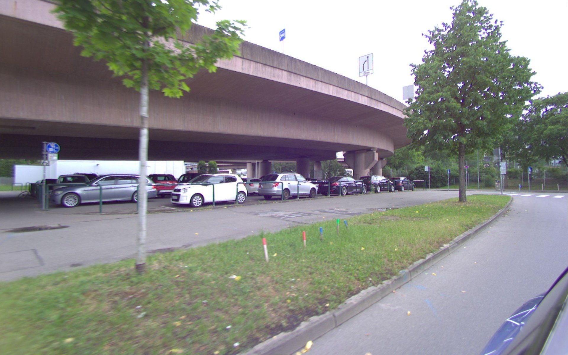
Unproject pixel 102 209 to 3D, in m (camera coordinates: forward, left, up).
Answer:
(11.95, 7.22, -1.38)

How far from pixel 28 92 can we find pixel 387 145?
119 ft

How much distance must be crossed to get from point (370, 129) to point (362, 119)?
5047mm

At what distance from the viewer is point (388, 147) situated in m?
40.2

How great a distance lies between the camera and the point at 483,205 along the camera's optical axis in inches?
481

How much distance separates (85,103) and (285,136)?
1246 centimetres

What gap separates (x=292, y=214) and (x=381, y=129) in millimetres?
28700

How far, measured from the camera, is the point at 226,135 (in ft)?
62.5

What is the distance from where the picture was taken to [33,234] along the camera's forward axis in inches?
268

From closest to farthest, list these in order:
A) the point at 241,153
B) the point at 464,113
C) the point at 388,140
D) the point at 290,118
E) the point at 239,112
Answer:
1. the point at 464,113
2. the point at 239,112
3. the point at 290,118
4. the point at 241,153
5. the point at 388,140

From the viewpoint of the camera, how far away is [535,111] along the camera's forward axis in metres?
41.4

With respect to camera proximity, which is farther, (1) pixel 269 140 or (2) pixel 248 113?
(1) pixel 269 140

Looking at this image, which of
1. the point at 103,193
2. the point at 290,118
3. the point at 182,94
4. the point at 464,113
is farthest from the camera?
the point at 290,118

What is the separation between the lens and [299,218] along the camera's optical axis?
29.8 feet

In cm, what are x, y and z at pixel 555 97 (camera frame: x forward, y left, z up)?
(3902, -3656, 984)

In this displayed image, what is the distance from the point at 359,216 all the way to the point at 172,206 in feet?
26.4

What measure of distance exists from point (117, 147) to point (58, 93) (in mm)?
12717

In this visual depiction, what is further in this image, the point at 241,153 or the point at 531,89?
the point at 241,153

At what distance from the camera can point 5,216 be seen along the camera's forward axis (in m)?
9.95

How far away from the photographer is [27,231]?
7143 mm

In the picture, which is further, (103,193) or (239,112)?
(239,112)

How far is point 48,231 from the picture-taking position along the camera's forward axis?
23.3 ft

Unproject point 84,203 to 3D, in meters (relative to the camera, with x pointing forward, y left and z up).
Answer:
(14.10, 9.39, -1.36)
